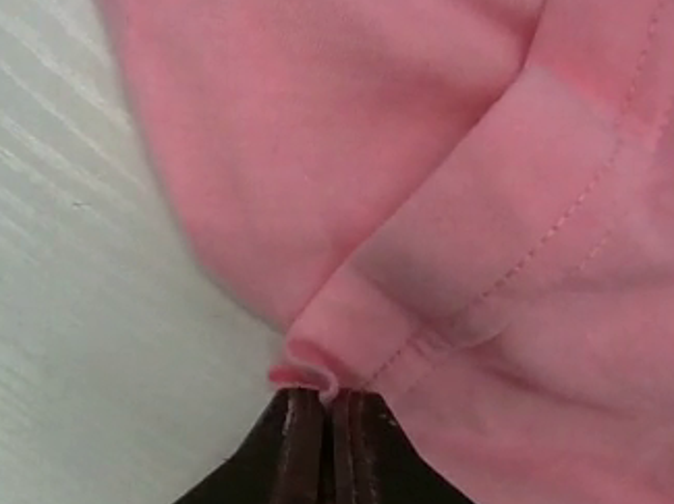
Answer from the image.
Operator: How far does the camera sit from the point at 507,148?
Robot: Looks like 12.4 cm.
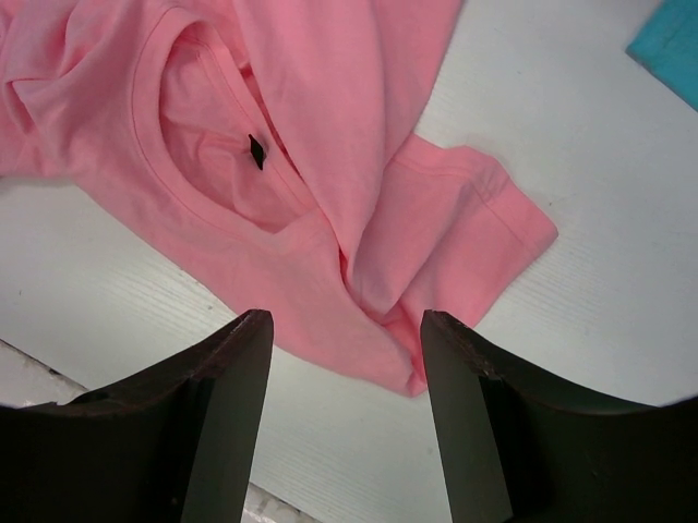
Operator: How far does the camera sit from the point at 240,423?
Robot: Looks like 11.1 cm.
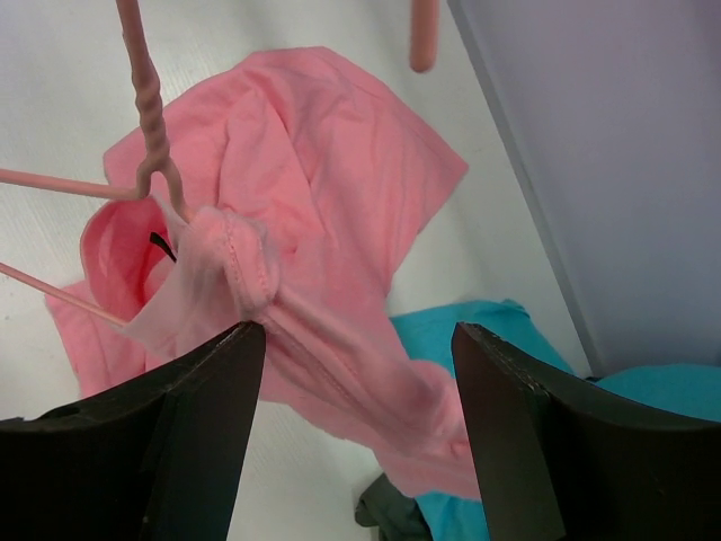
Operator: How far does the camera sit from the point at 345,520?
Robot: Looks like 49.1 cm.
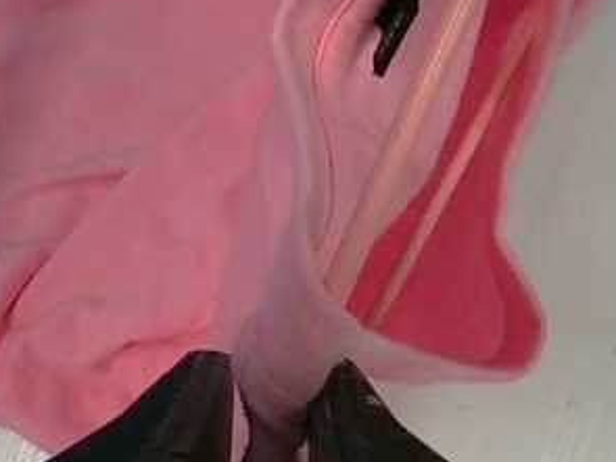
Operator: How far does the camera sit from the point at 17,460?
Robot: Looks like 39.5 cm.
